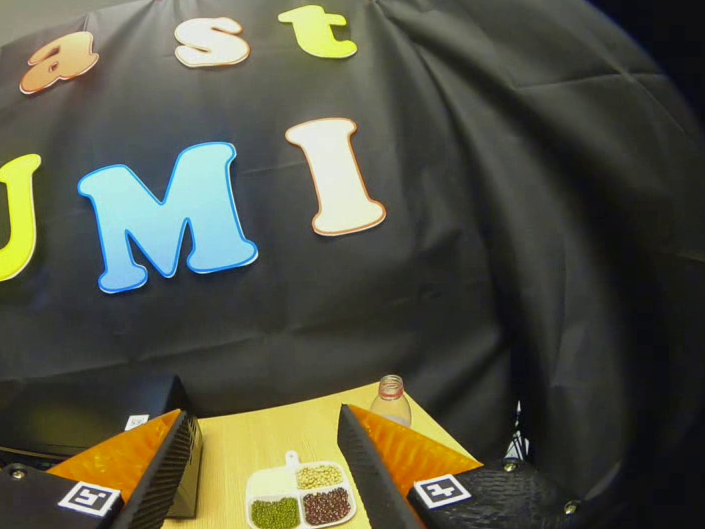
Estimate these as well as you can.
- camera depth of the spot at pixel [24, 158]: 373 mm
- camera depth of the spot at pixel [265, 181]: 618 mm
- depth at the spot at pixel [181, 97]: 539 mm
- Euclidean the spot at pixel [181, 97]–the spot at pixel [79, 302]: 552 mm
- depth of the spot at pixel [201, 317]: 565 mm
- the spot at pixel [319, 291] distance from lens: 646 mm
